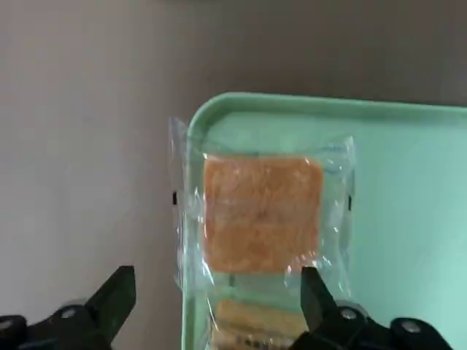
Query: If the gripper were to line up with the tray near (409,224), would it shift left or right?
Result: Confirmed: right.
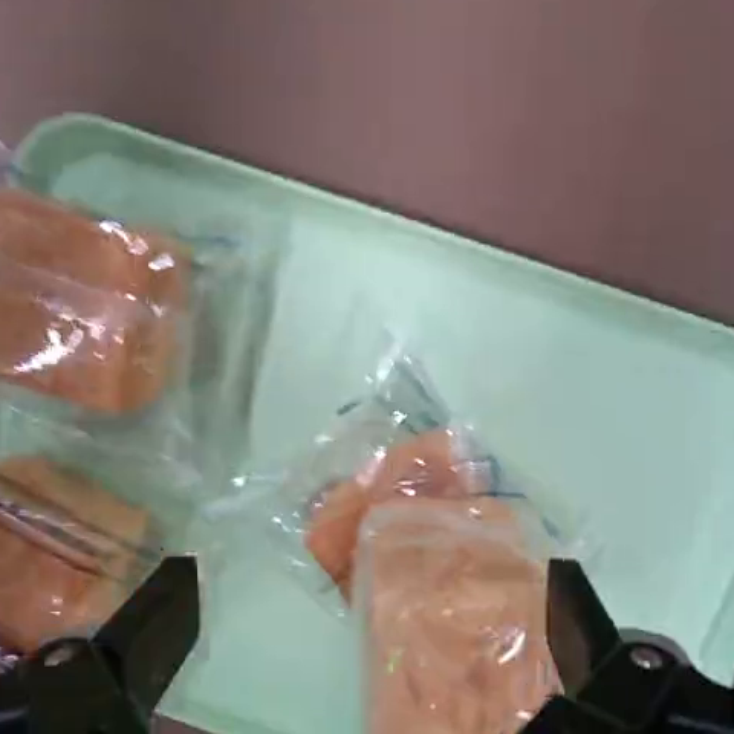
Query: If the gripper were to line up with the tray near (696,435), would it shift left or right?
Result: Confirmed: right.
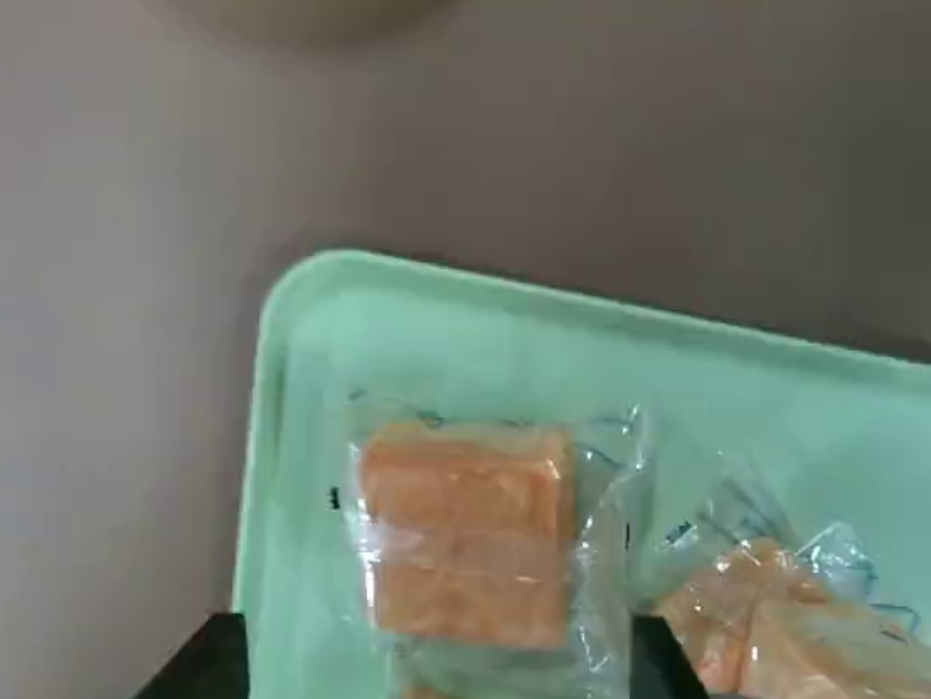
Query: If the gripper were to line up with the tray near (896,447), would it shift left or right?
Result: Confirmed: right.
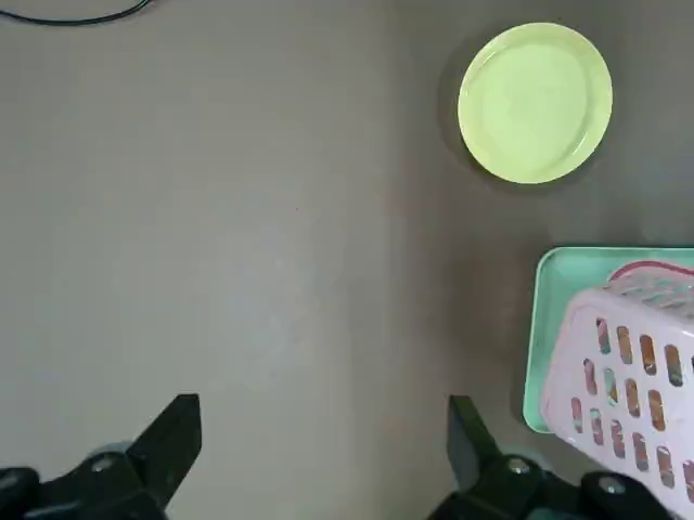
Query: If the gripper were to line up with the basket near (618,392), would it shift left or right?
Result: Confirmed: right.
